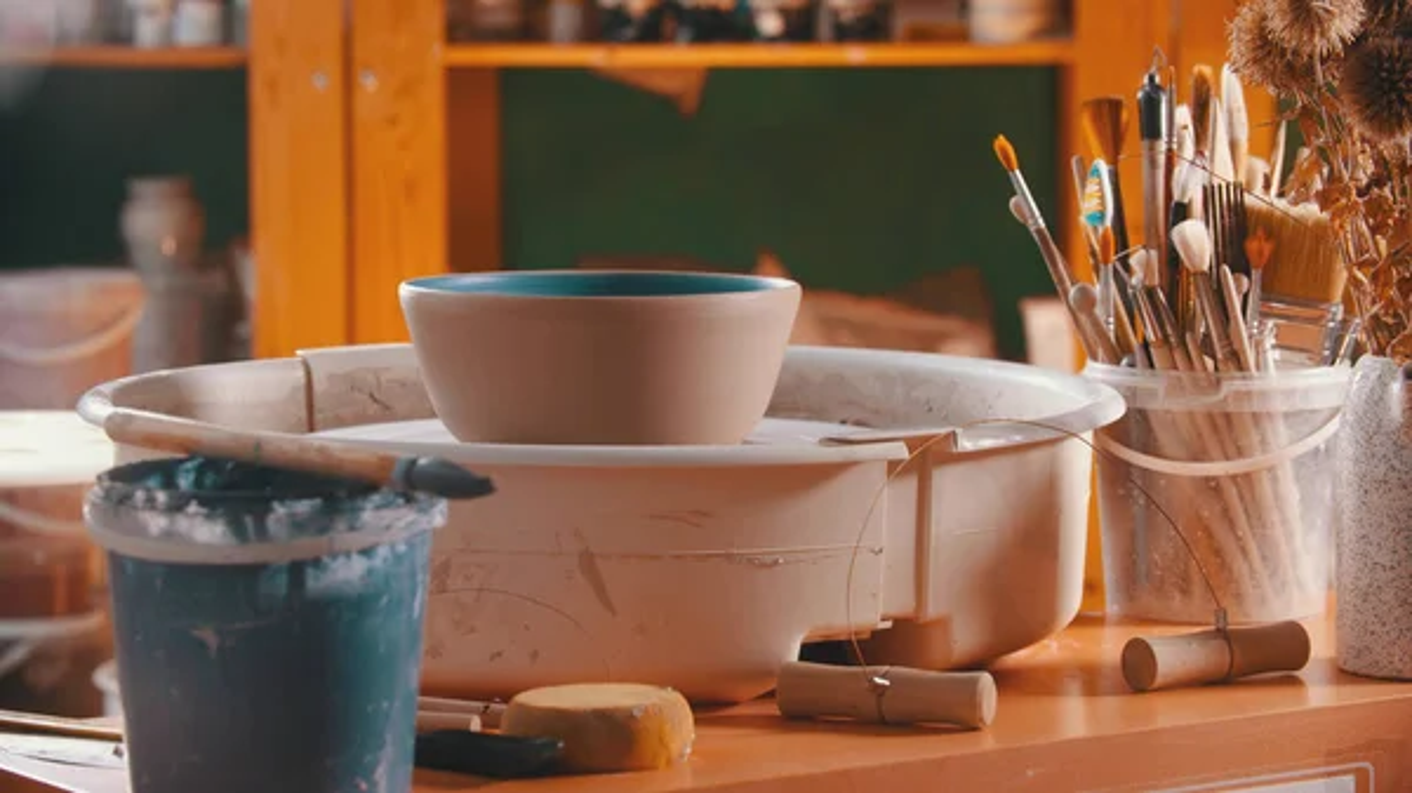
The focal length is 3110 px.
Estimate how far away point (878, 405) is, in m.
1.916
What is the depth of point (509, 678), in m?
1.577
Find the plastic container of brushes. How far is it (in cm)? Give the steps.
Pixel: (1220, 492)
Edges: (1175, 622), (1257, 375)
Size in the image = √((1257 − 1175)² + (622 − 375)²) = 260 px
Actual size ≈ 15.1 cm
Distance = focal length × actual size ÷ size in the image = 3110 × 15.1 ÷ 260 = 180.6 cm
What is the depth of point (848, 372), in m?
1.929
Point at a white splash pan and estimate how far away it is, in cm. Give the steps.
Pixel: (716, 521)
Edges: (123, 457), (1083, 535)
Size in the image = √((1083 − 123)² + (535 − 457)²) = 963 px
Actual size ≈ 48.9 cm
Distance = focal length × actual size ÷ size in the image = 3110 × 48.9 ÷ 963 = 157.9 cm
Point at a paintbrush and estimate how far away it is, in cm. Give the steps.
Pixel: (292, 455)
Edges: (104, 422), (490, 488)
Size in the image = √((490 − 104)² + (488 − 422)²) = 392 px
Actual size ≈ 17.4 cm
Distance = focal length × actual size ÷ size in the image = 3110 × 17.4 ÷ 392 = 138.0 cm
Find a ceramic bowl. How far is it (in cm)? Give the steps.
Pixel: (598, 351)
Edges: (415, 347), (782, 356)
Size in the image = √((782 − 415)² + (356 − 347)²) = 367 px
Actual size ≈ 19.5 cm
Distance = focal length × actual size ÷ size in the image = 3110 × 19.5 ÷ 367 = 165.2 cm
